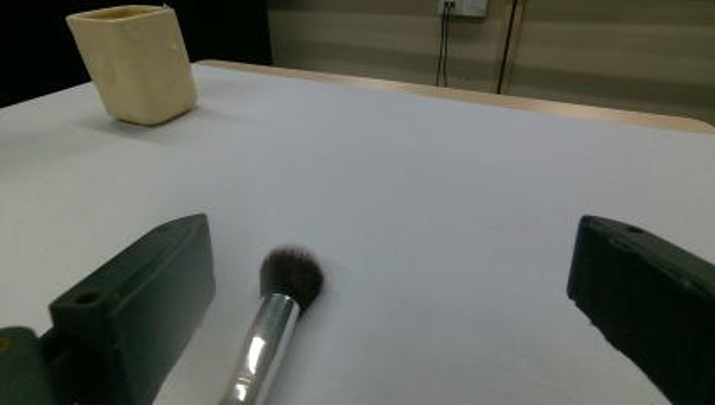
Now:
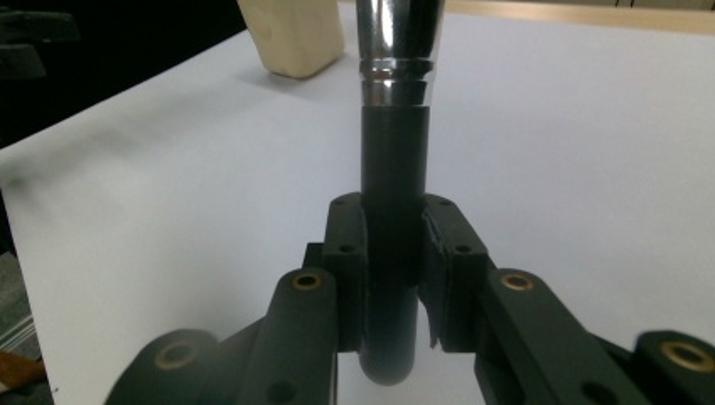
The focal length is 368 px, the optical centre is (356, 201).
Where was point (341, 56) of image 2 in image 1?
[194, 107]
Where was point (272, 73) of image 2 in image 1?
[118, 120]
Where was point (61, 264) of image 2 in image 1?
out of view
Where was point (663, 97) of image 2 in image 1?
[447, 141]
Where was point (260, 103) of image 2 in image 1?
[101, 147]
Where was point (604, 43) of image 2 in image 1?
[411, 106]
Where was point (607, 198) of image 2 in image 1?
[411, 208]
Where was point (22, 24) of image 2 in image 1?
out of view
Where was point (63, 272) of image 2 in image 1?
out of view
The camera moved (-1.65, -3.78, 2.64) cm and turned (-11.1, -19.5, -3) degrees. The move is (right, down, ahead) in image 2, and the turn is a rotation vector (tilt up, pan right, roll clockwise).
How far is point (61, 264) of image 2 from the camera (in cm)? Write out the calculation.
Match in image 1: out of view, so can't triangulate
Depth by eye ≈ 27.1 cm
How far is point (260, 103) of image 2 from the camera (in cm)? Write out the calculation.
Match in image 1: (101, 147)
Lens distortion: small
Without the rotation = (101, 147) rotated by (11.1, 19.5, 3) degrees = (253, 76)
Shift in y = 76 - 103 = -27 px
Pixels from centre = 76 - 201 = -125 px
Depth = (focal length · move down - pixels from centre · move ahead) / shift = (368 · (-3.78) - (-125) · 2.64) / (-27) = (-1391.04 - (-330)) / (-27) = -1061.04 / (-27) = 39.3 cm
